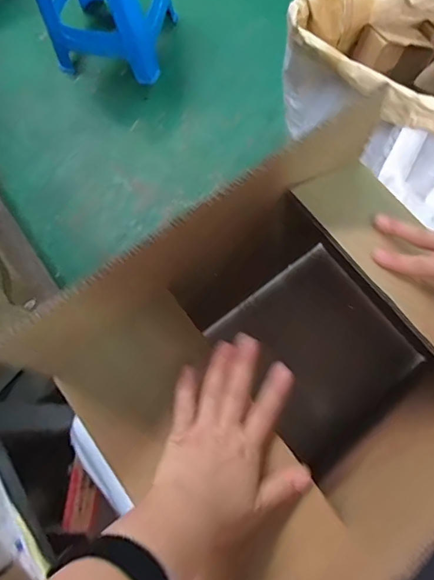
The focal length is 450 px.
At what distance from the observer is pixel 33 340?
0.39 meters

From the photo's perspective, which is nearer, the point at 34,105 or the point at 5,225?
the point at 5,225

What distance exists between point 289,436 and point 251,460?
315 millimetres

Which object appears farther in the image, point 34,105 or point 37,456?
point 34,105

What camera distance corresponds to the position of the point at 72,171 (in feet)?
4.77

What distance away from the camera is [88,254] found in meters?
1.38

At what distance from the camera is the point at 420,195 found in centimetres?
84.1

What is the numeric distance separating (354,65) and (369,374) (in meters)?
0.53

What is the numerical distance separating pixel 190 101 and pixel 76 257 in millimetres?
705

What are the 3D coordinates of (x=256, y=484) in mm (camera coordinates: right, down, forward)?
(36, 160, 404)

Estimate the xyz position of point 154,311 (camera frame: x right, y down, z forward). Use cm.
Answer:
(-5.7, 1.8, 44.5)

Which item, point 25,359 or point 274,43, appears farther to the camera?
point 274,43

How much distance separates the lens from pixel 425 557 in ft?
0.99

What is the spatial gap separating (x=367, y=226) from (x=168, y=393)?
254mm

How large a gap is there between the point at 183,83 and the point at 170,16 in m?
0.26

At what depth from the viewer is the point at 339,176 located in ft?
1.58

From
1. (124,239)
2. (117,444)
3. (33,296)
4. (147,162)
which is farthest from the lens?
(147,162)

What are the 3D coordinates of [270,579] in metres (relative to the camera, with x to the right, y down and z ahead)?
(0.049, 0.247, 0.427)

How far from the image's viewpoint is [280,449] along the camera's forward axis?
0.42m

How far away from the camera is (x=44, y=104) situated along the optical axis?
159.3 cm

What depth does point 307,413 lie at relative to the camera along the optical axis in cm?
72.2

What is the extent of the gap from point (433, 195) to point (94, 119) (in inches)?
42.41

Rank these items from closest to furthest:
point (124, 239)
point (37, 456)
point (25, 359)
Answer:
point (25, 359)
point (37, 456)
point (124, 239)
